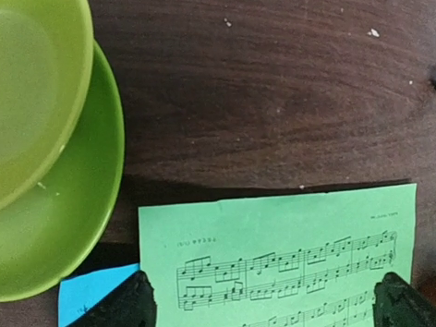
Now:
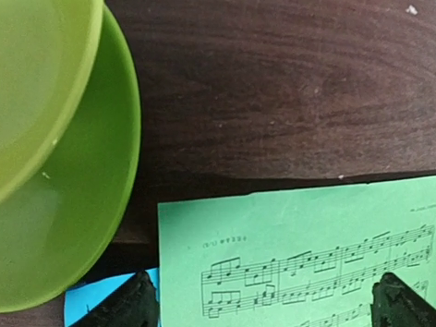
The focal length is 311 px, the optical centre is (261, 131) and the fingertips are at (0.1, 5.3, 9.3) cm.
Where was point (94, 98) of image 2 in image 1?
[84, 119]
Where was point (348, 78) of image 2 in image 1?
[309, 99]
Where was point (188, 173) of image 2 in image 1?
[165, 182]
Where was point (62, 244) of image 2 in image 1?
[56, 243]
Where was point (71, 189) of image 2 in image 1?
[63, 197]
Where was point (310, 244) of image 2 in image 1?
[274, 246]
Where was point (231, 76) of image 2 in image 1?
[202, 99]
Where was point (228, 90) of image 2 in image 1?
[200, 111]
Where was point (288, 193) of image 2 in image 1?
[252, 200]
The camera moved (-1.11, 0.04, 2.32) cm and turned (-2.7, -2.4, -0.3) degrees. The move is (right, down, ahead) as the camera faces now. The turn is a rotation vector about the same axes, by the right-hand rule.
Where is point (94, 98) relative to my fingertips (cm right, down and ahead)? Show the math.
In image 1: (84, 119)
Lens distortion: too large to triangulate
Estimated depth: about 11.1 cm
Right of the camera: about -6.6 cm
Down from the camera: about -1.3 cm
Offset = (right, down, depth) - fingertips = (-6.6, -1.3, 11.1) - (0.1, 5.3, 9.3) = (-6.7, -6.6, 1.8) cm
Would closing now pinch that exact spot? no
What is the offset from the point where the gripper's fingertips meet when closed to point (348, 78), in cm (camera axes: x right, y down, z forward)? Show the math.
In image 1: (309, 99)
Lens distortion: too large to triangulate
Estimated depth: about 17.4 cm
Right of the camera = (x - centre x) * depth / focal length = (348 - 261) * 17.4 / 311 = 4.9 cm
Down from the camera = (y - centre y) * depth / focal length = (78 - 131) * 17.4 / 311 = -3.0 cm
Offset = (right, down, depth) - fingertips = (4.9, -3.0, 17.4) - (0.1, 5.3, 9.3) = (4.8, -8.3, 8.1) cm
Would closing now pinch that exact spot? no
